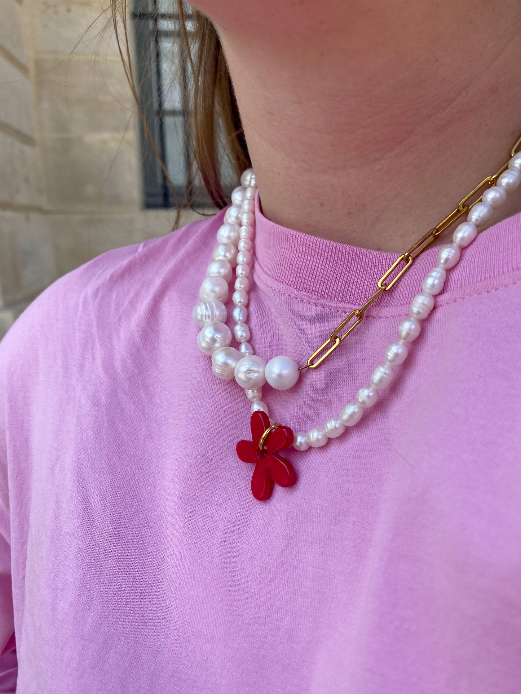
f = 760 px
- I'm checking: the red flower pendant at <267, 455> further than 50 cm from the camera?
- no
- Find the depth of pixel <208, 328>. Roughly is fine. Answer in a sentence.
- Looking through the camera, pixel <208, 328> is about 28 cm away.
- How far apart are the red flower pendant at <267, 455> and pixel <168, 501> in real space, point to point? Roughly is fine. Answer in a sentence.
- Taking depth into account, the red flower pendant at <267, 455> and pixel <168, 501> are 4 cm apart.
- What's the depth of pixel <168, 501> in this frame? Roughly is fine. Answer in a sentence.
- Measured from the camera, pixel <168, 501> is 26 cm away.
